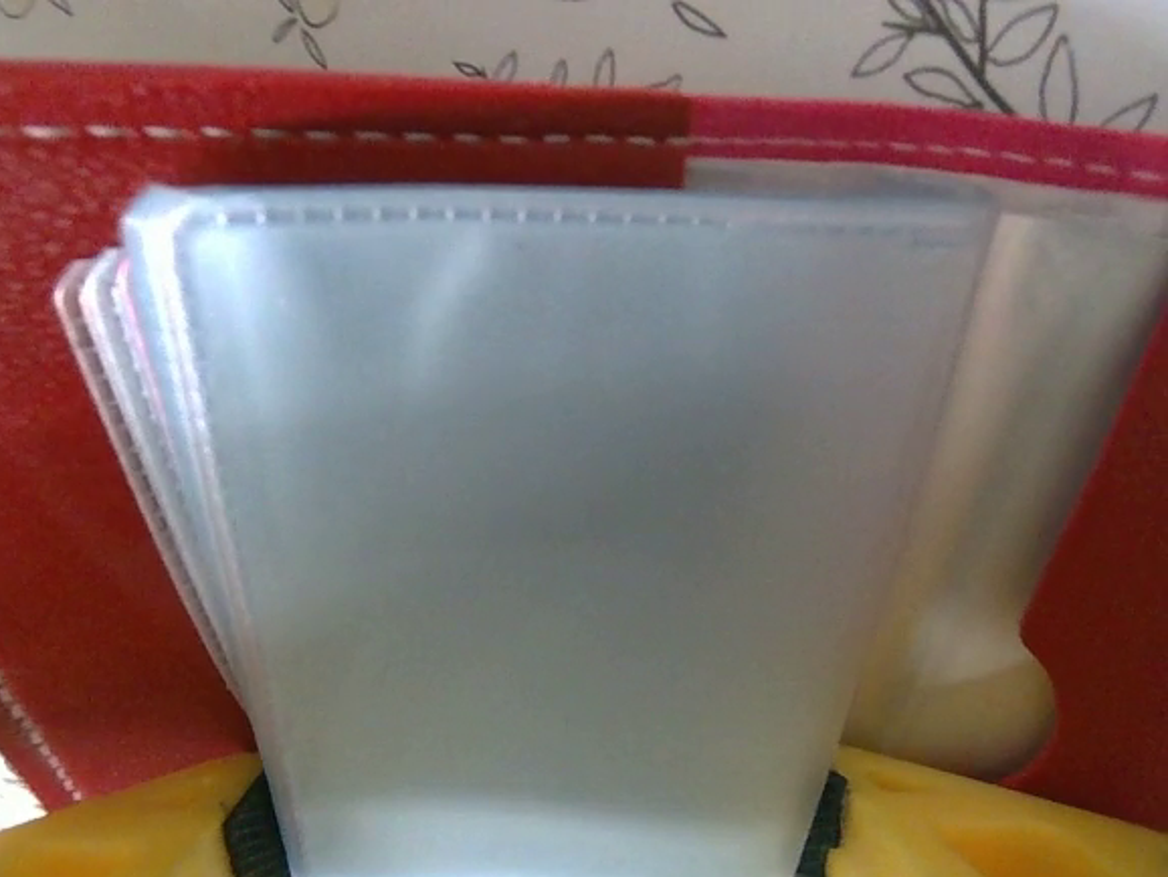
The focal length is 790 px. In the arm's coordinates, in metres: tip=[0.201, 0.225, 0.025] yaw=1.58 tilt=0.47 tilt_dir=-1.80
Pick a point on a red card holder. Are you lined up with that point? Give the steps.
Red card holder: at (11, 162)
Where the gripper would land: (537, 785)
Offset right in the picture ≈ -0.027 m
Offset up in the picture ≈ 0.068 m
Picture right, in the arm's axes = (cos(yaw), sin(yaw)) = (cos(1.58), sin(1.58)) = (-0.009, 1.000)
Picture up, in the arm's axes = (-sin(yaw), cos(yaw)) = (-1.000, -0.009)
Move = offset right × picture right + offset up × picture up = -0.027 × (-0.009, 1.000) + 0.068 × (-1.000, -0.009) = (-0.068, -0.028) m
Goal = tip + move = (0.201, 0.225) + (-0.068, -0.028) = (0.133, 0.197) m
Distance to move = √((-0.068)² + (-0.028)²) = 0.074 m
Lined up (within 0.02 m)? 0.074 ≥ 0.02, so no
